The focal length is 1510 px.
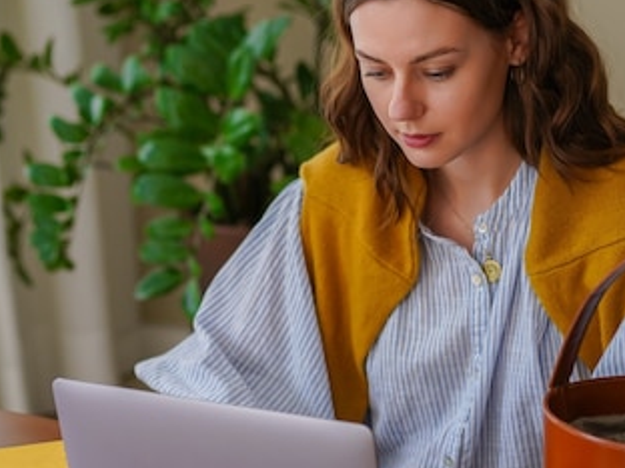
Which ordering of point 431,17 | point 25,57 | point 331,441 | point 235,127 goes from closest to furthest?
point 331,441 → point 431,17 → point 235,127 → point 25,57

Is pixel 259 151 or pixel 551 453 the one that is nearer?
pixel 551 453

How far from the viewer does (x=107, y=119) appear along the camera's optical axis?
10.3ft

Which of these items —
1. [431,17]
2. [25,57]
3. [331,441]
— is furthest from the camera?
[25,57]

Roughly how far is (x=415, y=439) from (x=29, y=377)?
81.3 inches

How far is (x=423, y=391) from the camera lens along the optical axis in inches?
71.5

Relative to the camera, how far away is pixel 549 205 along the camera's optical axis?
1.71 m

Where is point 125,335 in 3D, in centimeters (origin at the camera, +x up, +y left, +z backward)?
(-27, 50, -403)

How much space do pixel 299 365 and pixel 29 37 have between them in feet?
6.18

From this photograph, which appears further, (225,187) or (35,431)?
(225,187)

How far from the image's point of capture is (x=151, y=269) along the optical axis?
4.07 m

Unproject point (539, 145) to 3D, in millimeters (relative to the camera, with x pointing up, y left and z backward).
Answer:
(105, -269, -1784)

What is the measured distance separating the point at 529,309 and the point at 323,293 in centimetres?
26

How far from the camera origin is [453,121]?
1.68 meters

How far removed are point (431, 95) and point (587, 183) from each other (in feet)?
0.70

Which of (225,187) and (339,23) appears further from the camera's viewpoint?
(225,187)

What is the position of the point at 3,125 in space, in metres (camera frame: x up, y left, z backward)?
(0.26, 0.72, -3.58)

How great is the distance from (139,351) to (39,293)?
411 millimetres

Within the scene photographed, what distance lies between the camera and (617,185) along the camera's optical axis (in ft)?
5.61

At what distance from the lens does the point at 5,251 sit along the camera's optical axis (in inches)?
132

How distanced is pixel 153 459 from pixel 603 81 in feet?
2.56

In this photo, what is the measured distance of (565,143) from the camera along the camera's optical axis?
176 centimetres

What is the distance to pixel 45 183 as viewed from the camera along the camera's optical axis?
3095mm
